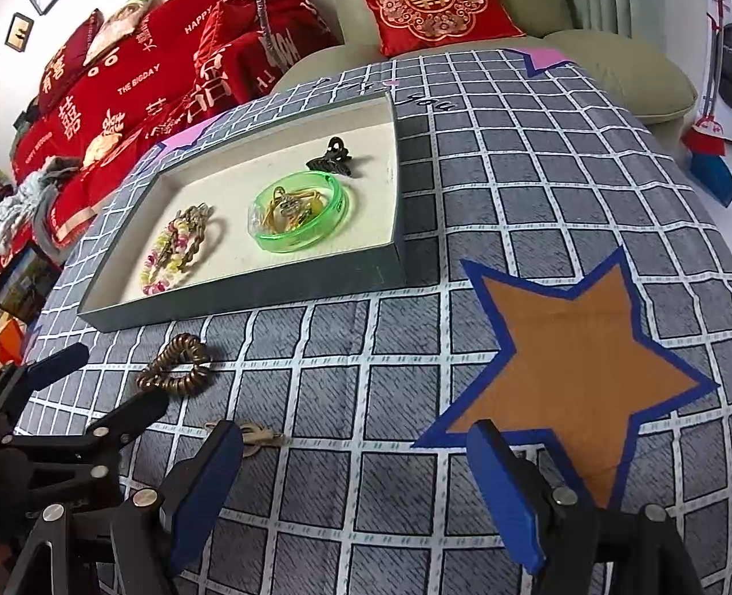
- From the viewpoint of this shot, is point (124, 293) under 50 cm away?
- yes
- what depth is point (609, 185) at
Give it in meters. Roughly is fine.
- 0.20 m
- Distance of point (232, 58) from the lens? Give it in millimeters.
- 733 mm
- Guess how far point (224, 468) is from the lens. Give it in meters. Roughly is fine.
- 0.09 m
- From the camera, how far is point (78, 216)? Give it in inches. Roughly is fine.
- 46 in
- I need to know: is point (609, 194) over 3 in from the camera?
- yes
